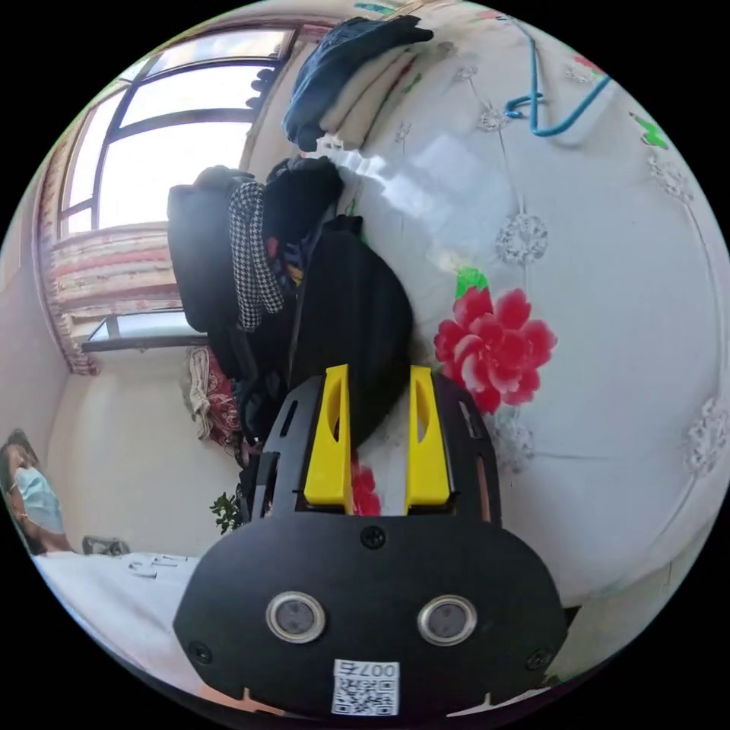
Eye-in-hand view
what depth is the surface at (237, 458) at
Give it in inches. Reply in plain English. Looking through the camera, the surface at (237, 458) is about 58.4 inches away.
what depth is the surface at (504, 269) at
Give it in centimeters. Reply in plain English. The depth of the surface at (504, 269) is 12.3 centimeters.
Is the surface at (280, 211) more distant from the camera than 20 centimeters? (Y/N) Y
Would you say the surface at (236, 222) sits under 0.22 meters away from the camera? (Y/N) N
